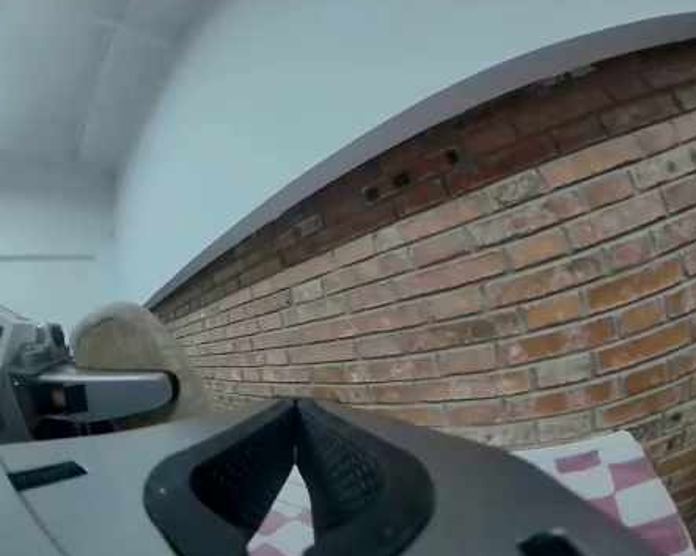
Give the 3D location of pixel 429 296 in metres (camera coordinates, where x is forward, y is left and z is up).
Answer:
(0.501, -0.173, -0.037)

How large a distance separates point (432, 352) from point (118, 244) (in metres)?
2.464

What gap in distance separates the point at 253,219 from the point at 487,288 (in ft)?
1.919

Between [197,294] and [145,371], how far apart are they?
1.052 m

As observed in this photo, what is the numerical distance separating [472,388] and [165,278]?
3.879ft

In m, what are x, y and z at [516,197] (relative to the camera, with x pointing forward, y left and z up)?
(0.413, -0.325, 0.153)

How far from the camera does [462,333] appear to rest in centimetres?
46.5

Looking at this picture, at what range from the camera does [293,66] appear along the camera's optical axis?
48.5 cm

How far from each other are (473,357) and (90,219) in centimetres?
294.9

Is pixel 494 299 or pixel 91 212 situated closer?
pixel 494 299

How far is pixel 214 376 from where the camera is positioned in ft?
3.065

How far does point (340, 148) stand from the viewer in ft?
1.435

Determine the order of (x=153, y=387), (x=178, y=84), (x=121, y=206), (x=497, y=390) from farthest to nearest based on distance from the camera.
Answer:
(x=121, y=206) > (x=178, y=84) > (x=497, y=390) > (x=153, y=387)

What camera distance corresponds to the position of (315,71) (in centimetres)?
45.4

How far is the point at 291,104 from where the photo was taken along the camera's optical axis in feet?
1.611

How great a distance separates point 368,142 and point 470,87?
0.213 m

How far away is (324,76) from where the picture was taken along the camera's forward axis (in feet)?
1.452

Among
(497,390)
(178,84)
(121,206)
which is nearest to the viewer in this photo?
(497,390)

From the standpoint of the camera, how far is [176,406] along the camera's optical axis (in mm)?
129

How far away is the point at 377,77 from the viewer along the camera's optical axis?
15.27 inches

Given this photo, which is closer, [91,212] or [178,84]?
[178,84]

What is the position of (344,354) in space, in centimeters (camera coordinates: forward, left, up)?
(60.0, 0.5, -19.7)
